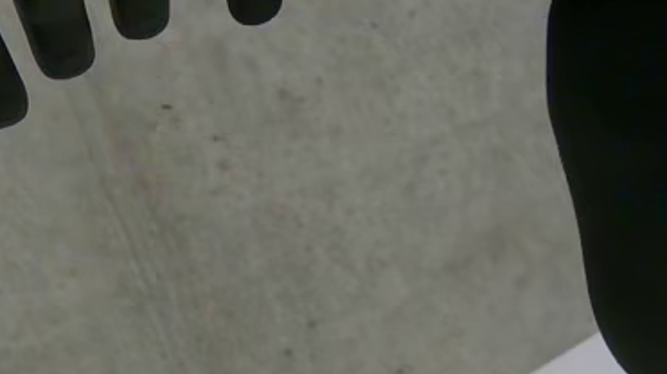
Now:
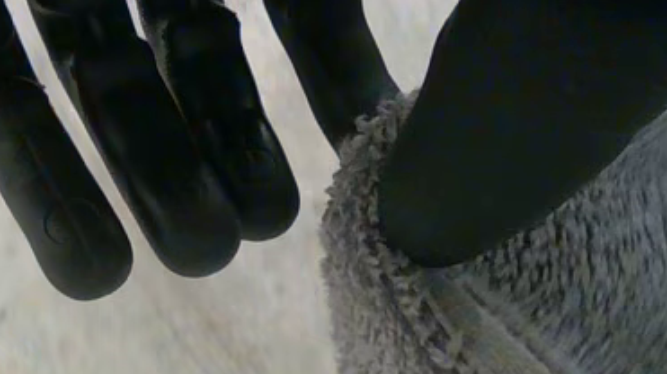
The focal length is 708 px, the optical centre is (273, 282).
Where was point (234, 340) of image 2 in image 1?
[162, 203]
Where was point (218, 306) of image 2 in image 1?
[154, 165]
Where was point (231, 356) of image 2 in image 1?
[154, 218]
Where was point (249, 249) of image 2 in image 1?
[200, 115]
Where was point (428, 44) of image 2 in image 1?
out of view
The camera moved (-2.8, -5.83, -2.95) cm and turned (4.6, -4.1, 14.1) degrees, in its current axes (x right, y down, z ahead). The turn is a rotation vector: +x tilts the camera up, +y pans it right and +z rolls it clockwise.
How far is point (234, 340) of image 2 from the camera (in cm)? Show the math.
Match in image 1: (162, 203)
Lens distortion: small
Corrected for the turn = (162, 203) rotated by (-4.6, 4.1, -14.1) degrees = (205, 283)
Parallax in y = 283 - 340 = -57 px
Pixels from centre = 283 - 282 = 1 px
Depth = (focal length * move down - pixels from centre * move ahead) / parallax = (708 * (-5.83) - 1 * (-2.95)) / (-57) = (-4127.64 - (-2.95)) / (-57) = -4124.69 / (-57) = 72.4 cm
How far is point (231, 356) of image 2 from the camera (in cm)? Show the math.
Match in image 1: (154, 218)
Lens distortion: small
Corrected for the turn = (154, 218) rotated by (-4.6, 4.1, -14.1) degrees = (200, 299)
Parallax in y = 299 - 356 = -57 px
Pixels from centre = 299 - 282 = 17 px
Depth = (focal length * move down - pixels from centre * move ahead) / parallax = (708 * (-5.83) - 17 * (-2.95)) / (-57) = (-4127.64 - (-50.15)) / (-57) = -4077.49 / (-57) = 71.5 cm
